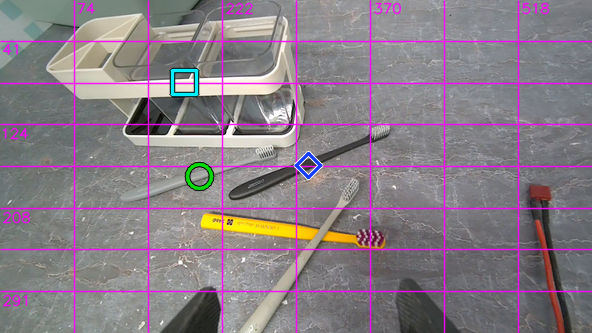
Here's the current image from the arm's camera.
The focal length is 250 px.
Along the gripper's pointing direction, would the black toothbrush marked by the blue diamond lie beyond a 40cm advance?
No

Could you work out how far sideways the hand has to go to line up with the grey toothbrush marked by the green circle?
Left by 12cm

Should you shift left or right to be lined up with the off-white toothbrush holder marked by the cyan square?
Left

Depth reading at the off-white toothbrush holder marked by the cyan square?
Around 22cm

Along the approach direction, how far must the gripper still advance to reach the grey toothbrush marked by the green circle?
Around 19cm

